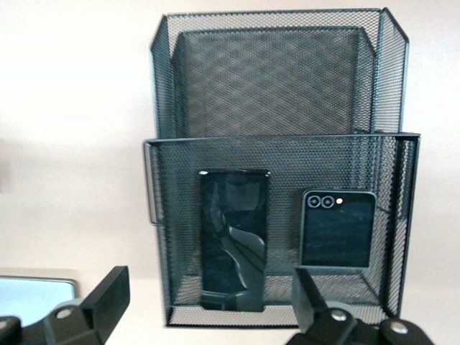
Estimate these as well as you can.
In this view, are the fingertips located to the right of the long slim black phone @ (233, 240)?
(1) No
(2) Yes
(1) No

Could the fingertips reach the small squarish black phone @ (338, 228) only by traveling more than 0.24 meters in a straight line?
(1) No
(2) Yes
(1) No

